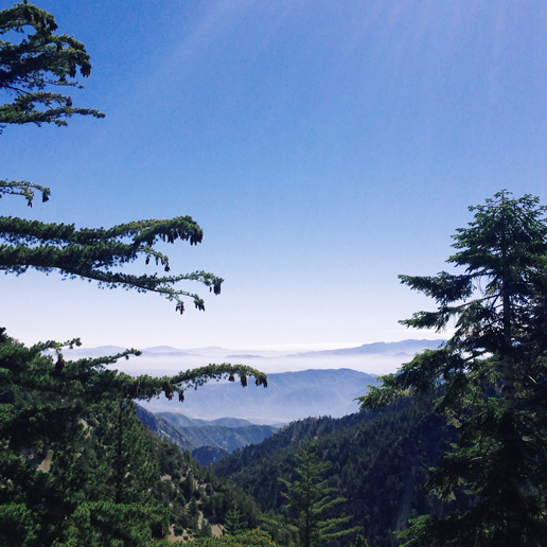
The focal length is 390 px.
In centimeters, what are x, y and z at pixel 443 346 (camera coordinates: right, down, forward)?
(597, 256, 1419)

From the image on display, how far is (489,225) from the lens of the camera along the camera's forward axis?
13.7 meters

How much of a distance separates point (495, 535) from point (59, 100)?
661 inches

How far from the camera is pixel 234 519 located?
31.7 metres

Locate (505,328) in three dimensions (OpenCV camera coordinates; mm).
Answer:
(7482, 1770, 13153)

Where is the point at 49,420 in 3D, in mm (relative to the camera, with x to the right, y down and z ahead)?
(-4514, 2949, 7634)

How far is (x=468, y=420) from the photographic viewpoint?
47.0 feet

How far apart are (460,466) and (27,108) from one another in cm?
1656

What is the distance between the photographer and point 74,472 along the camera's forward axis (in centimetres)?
823

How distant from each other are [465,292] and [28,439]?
1362cm

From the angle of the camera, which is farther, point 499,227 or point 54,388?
point 499,227

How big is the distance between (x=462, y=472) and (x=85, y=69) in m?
15.8

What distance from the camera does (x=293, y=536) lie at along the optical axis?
29.3 m

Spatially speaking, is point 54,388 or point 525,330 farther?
point 525,330

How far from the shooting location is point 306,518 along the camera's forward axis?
919 inches

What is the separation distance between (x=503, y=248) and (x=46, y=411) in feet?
46.5

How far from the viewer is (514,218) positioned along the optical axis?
13.8m

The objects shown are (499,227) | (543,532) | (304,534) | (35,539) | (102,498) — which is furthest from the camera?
(304,534)

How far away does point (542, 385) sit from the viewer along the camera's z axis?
12.3 meters

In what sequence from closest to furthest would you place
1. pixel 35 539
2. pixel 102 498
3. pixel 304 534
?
pixel 35 539 < pixel 102 498 < pixel 304 534

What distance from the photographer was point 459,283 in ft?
46.2

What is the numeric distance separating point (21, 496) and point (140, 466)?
14481 millimetres

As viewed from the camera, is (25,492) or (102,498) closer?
(25,492)
